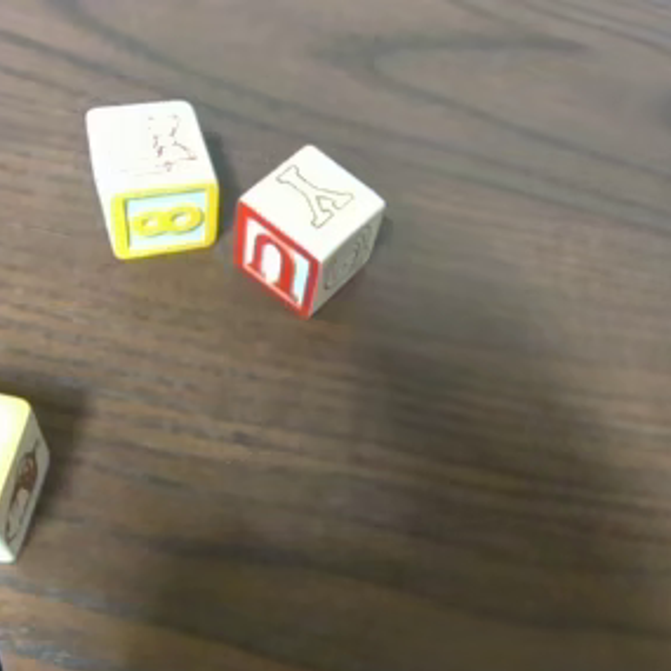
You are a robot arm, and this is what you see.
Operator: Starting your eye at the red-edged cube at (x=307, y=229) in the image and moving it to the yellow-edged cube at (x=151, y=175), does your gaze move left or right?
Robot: left
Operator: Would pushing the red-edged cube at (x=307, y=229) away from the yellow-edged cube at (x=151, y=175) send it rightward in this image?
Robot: yes
